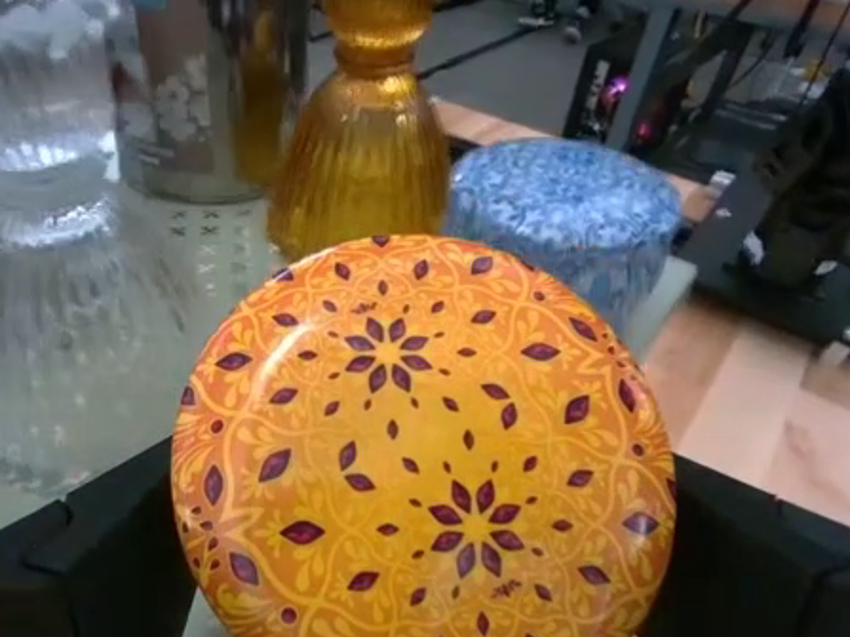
Q1. From fingertips to the candle holder at pixel <360, 168>, what's the distance (inches)? Return JSON.
A1. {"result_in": 4.3}

Q2. How far left or right should I steer the arm to line up with the blue holder at pixel <567, 206> (inches)? Return JSON. Positive means left.
A2. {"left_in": -1.8}

Q3. How far is it, along the gripper's heading, from the fingertips to the blue holder at pixel <567, 206> (inches)? Return JSON.
A3. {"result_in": 2.4}

Q4. Using the camera on the wrist, should the hand be nudged up or down to point right at the blue holder at pixel <567, 206>? Return JSON.
A4. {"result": "up"}

